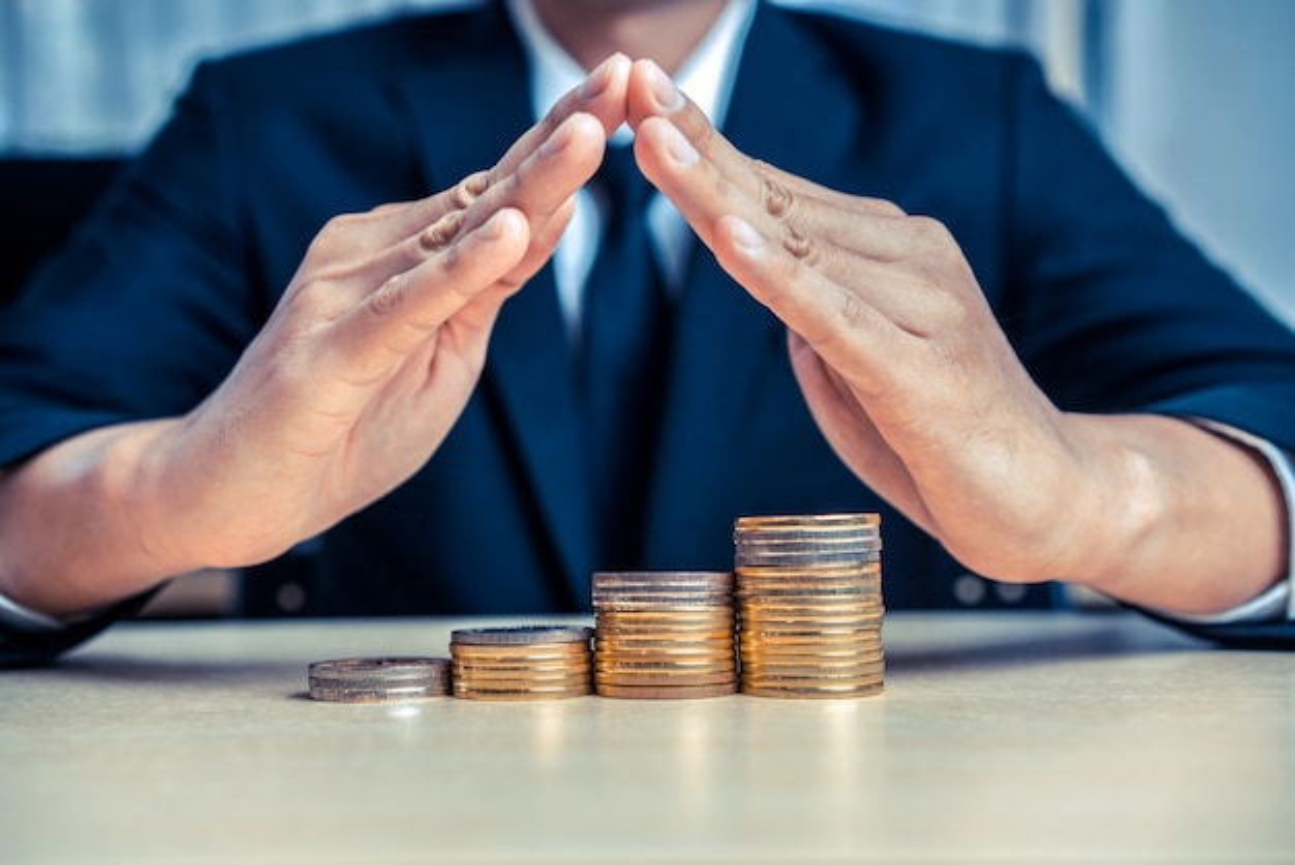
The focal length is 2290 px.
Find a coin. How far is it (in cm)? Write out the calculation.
Position in the image: (522, 636)
Opposite edges: (449, 638), (592, 634)
Size in the image = √((592 - 449)² + (638 - 634)²) = 143 px
Real size ≈ 2.5 cm
Distance from the camera = focal length × real size / size in the image = 2290 × 2.5 / 143 = 40.0 cm
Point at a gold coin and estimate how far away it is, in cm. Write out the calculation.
Position in the image: (665, 679)
Opposite edges: (594, 679), (737, 677)
Size in the image = √((737 - 594)² + (679 - 677)²) = 143 px
Real size ≈ 2.5 cm
Distance from the camera = focal length × real size / size in the image = 2290 × 2.5 / 143 = 40.0 cm
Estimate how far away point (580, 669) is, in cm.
40.5
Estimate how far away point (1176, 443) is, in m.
0.48
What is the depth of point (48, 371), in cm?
57.3
